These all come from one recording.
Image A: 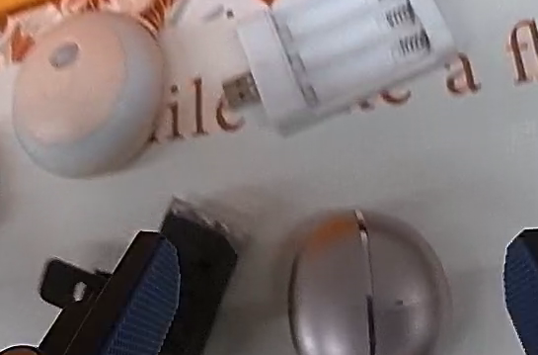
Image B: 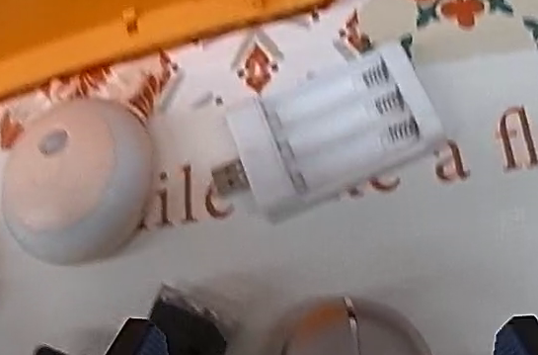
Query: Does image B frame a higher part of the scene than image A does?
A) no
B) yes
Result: B
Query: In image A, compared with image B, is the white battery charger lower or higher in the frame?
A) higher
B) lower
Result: A
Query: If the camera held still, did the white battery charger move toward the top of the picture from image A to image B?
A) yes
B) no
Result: B
